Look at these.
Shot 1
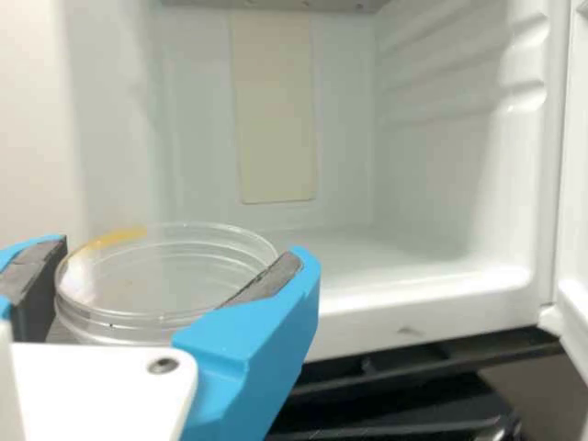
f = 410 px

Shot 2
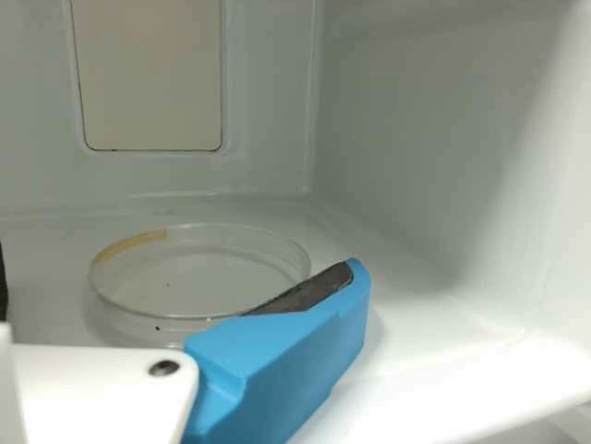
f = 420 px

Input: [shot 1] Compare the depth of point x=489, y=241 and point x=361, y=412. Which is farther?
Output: Point x=489, y=241
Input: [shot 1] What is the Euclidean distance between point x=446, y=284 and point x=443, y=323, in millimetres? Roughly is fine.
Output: 28 mm
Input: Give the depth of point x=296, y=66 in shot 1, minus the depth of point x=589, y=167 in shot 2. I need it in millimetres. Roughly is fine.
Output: 360 mm
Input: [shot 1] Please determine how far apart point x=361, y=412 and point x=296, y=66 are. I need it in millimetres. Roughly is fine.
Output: 392 mm
